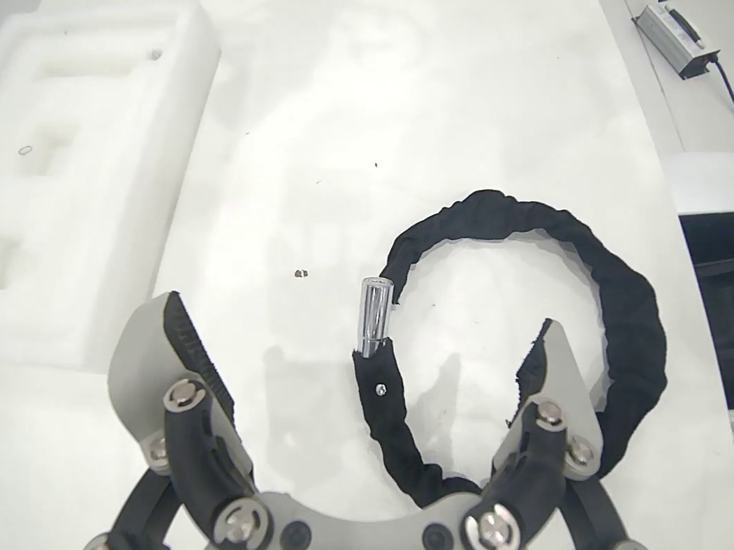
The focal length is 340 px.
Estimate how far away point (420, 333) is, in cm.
22.9
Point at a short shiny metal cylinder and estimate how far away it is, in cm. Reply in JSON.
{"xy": [373, 317], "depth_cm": 19.7}
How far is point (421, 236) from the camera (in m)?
0.229
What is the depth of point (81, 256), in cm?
21.0
